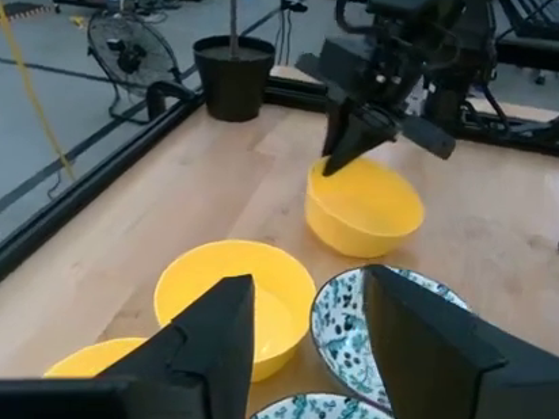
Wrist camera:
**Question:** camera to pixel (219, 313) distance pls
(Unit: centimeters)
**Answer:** 7.9 centimeters

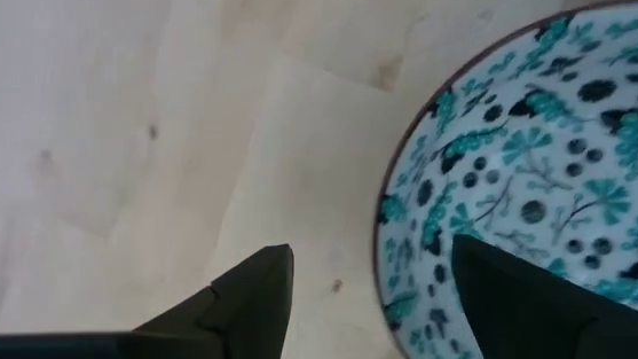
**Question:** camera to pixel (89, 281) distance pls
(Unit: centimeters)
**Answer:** 17.2 centimeters

